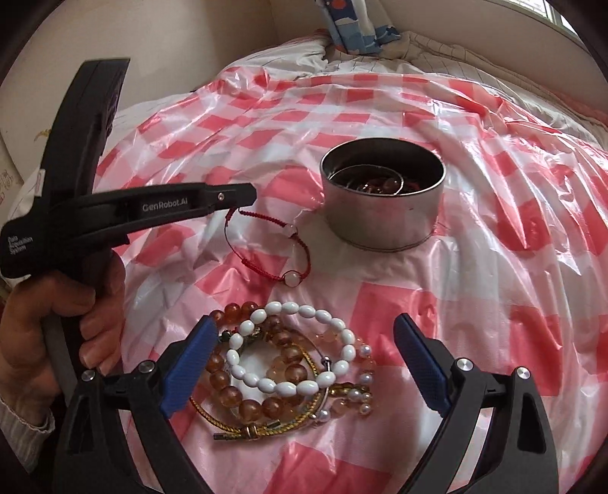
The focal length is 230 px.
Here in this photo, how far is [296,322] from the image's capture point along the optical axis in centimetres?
13.8

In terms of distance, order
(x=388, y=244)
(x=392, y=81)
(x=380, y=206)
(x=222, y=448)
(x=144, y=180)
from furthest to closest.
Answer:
1. (x=392, y=81)
2. (x=144, y=180)
3. (x=388, y=244)
4. (x=380, y=206)
5. (x=222, y=448)

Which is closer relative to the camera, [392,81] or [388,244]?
[388,244]

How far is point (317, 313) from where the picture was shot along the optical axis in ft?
0.44

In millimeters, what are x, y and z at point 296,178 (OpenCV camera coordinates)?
(-8, -76, 223)

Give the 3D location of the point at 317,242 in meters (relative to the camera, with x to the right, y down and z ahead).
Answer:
(0.010, -0.009, 0.178)

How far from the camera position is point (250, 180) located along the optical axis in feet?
0.78

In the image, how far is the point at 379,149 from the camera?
0.19 meters

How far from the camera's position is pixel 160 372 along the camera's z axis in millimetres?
64

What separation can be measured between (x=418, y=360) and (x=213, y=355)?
0.343ft

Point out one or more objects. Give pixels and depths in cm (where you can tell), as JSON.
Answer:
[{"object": "gold cord", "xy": [265, 427]}, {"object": "round metal tin", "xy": [382, 201], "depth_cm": 13.2}, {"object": "white bead bracelet", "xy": [292, 385]}, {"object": "amber bead bracelet", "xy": [236, 391]}, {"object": "red cord bracelet", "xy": [265, 243]}]

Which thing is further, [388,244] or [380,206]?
[388,244]

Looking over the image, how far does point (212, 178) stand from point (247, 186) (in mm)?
119

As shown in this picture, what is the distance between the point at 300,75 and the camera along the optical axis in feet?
1.80

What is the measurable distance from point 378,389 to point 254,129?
15.24 inches

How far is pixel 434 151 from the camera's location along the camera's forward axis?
0.23 metres

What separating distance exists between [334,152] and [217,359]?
179 mm

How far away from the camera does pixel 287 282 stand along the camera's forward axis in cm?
15.9
